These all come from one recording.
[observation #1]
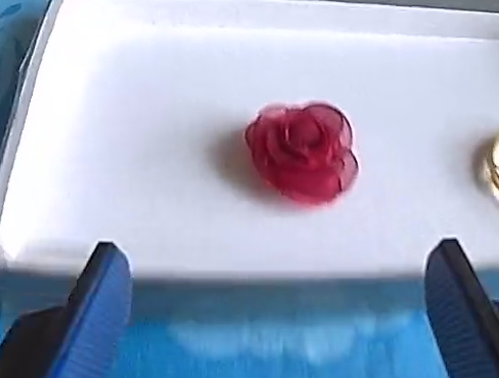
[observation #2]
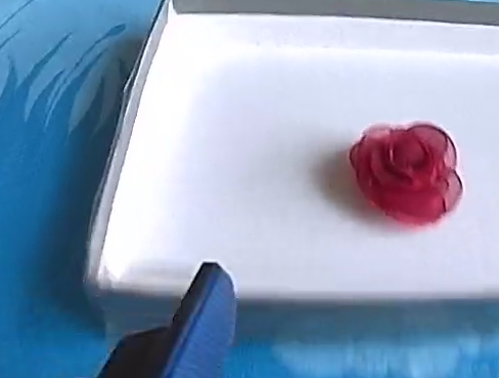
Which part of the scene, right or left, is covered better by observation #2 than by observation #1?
left
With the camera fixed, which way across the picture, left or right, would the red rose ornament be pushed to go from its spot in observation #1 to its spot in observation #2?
right
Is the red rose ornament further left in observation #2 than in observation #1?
no
